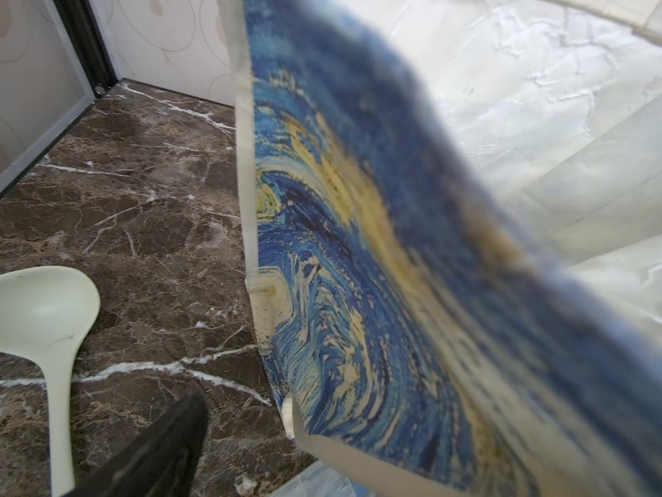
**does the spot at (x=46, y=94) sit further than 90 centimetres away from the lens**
No

